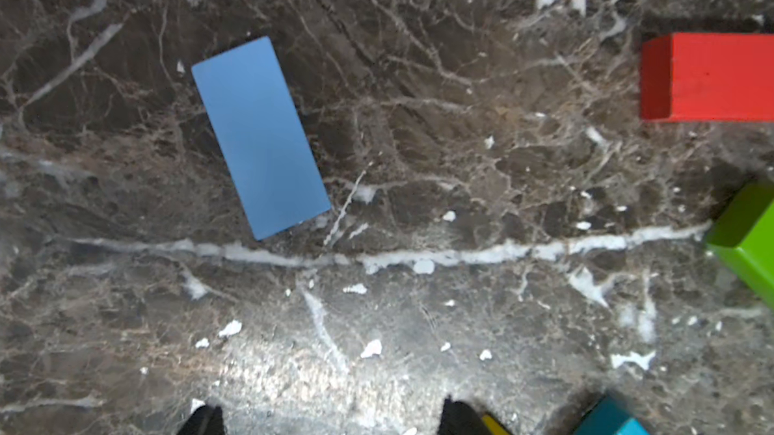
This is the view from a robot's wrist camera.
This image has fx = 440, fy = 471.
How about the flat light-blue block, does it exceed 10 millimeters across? Yes.
